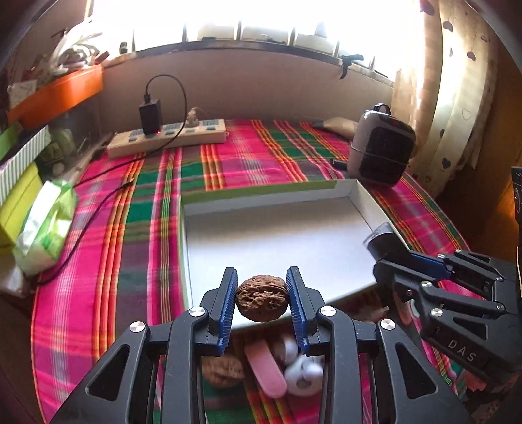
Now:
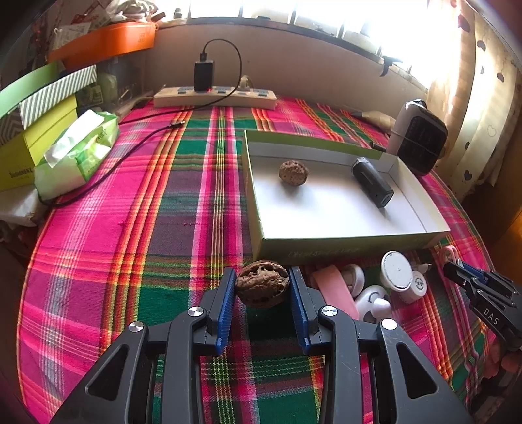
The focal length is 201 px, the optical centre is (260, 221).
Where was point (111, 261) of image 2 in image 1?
[91, 338]
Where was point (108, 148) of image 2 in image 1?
[69, 222]
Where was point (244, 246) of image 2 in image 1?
hidden
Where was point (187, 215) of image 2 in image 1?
[139, 293]
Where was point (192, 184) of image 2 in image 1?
[141, 258]
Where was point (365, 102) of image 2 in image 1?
[327, 107]
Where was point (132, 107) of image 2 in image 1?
[91, 158]
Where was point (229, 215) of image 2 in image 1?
[174, 291]
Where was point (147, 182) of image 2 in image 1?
[105, 259]
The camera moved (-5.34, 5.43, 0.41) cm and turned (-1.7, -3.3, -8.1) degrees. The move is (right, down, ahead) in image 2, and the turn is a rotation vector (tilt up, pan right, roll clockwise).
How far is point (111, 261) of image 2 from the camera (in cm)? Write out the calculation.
Match in image 1: (91, 338)
Lens distortion: too large to triangulate
Estimated depth ≈ 12.6 cm
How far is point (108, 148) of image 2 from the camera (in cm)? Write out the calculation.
Match in image 1: (69, 222)
Lens distortion: too large to triangulate
Estimated depth ≈ 19.5 cm
